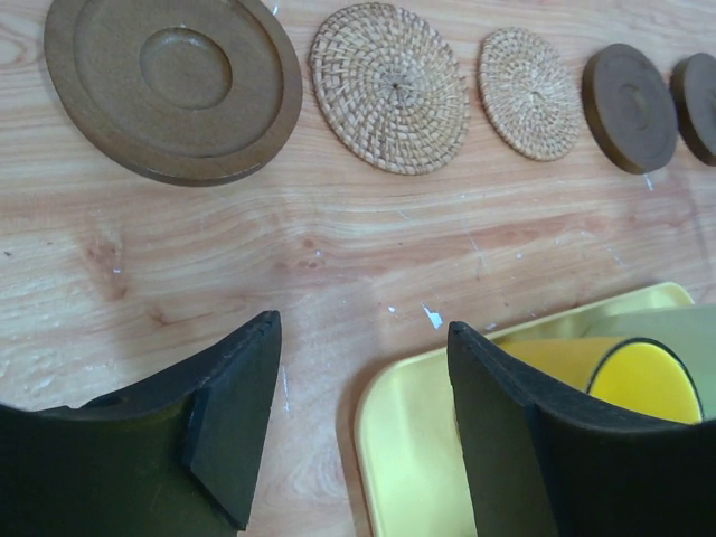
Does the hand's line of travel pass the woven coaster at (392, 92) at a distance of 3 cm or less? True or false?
true
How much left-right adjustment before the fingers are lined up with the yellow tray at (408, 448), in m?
right by 0.024 m
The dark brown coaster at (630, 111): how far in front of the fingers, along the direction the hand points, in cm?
25.2 cm
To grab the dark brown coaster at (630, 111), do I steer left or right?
right
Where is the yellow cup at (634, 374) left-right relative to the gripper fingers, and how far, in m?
right by 0.132 m
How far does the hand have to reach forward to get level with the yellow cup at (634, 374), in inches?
0.7 in
